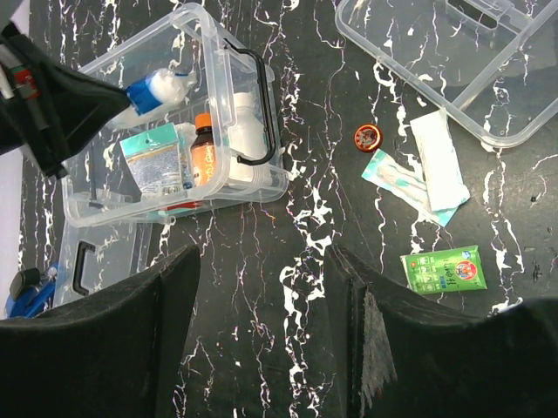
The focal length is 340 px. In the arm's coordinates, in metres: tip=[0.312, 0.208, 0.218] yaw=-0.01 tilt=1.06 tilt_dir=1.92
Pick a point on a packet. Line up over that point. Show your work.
Packet: pixel (448, 270)
Where the gripper would land: (378, 243)
Offset right in the picture ~ 0.061 m
Offset up in the picture ~ -0.020 m
Picture right, in the arm's axes = (cos(yaw), sin(yaw)) = (cos(-0.01), sin(-0.01)) = (1.000, -0.010)
Picture up, in the arm's axes = (-sin(yaw), cos(yaw)) = (0.010, 1.000)
Move = offset right * picture right + offset up * picture up = 0.061 * (1.000, -0.010) + (-0.020) * (0.010, 1.000) = (0.061, -0.021) m
Target = tip + move = (0.312, 0.208) + (0.061, -0.021) = (0.373, 0.187) m
Distance to move = sqrt(0.061**2 + (-0.021)**2) = 0.065 m
Already lined up (within 0.02 m)? 0.065 >= 0.02, so no
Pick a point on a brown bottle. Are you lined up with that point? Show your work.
Brown bottle: pixel (202, 150)
Where the gripper would land: (378, 243)
Offset right in the picture ~ -0.174 m
Offset up in the picture ~ 0.101 m
Picture right, in the arm's axes = (cos(yaw), sin(yaw)) = (cos(-0.01), sin(-0.01)) = (1.000, -0.010)
Picture up, in the arm's axes = (-sin(yaw), cos(yaw)) = (0.010, 1.000)
Move = offset right * picture right + offset up * picture up = -0.174 * (1.000, -0.010) + 0.101 * (0.010, 1.000) = (-0.173, 0.103) m
Target = tip + move = (0.312, 0.208) + (-0.173, 0.103) = (0.139, 0.311) m
Distance to move = sqrt((-0.173)**2 + 0.103**2) = 0.201 m
Lined up (within 0.02 m)? 0.201 >= 0.02, so no
